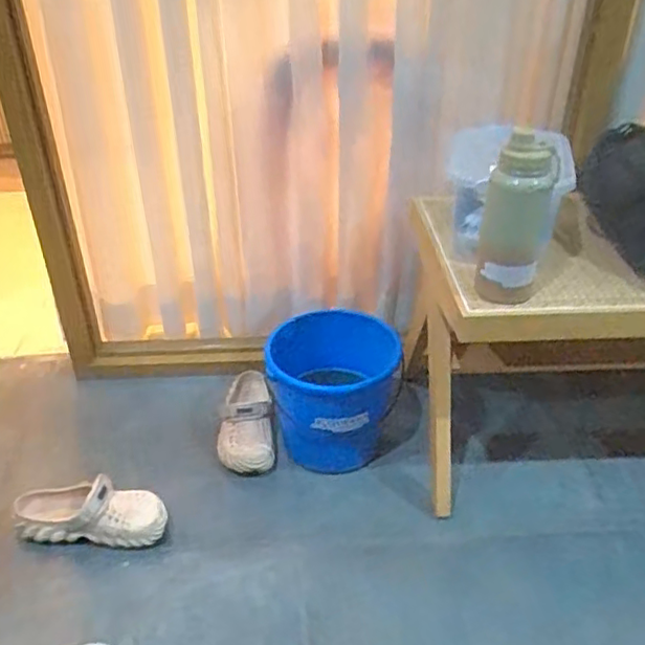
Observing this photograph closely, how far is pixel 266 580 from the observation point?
44.47 inches

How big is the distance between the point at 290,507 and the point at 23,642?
19.46 inches

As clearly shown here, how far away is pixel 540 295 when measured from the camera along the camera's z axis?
101.8cm

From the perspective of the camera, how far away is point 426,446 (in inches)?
53.30

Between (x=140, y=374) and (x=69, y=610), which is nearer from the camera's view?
(x=69, y=610)

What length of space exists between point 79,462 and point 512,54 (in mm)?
1263

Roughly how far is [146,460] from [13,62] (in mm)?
907

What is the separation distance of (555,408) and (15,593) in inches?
43.70

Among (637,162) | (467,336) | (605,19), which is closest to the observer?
(467,336)

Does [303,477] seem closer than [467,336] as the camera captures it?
No

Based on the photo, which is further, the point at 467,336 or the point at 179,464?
the point at 179,464

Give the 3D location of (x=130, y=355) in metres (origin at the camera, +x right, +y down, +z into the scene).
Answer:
(-0.481, 0.083, 1.619)

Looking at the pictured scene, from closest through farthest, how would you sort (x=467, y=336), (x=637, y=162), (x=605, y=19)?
(x=467, y=336) < (x=637, y=162) < (x=605, y=19)

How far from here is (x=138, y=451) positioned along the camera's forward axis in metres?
1.33

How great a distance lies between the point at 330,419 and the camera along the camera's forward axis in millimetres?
1227

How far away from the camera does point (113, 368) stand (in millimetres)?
1596

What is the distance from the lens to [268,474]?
130.3cm

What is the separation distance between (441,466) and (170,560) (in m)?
0.52

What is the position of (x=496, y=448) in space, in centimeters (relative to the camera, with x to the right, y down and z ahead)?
(37.2, 26.9, 140.1)

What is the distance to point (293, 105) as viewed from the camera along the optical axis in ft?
4.86

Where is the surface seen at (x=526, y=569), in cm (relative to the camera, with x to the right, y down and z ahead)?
(34.8, 42.2, 112.7)

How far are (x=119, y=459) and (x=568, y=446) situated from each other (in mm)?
948

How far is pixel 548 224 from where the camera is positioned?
1.01 m
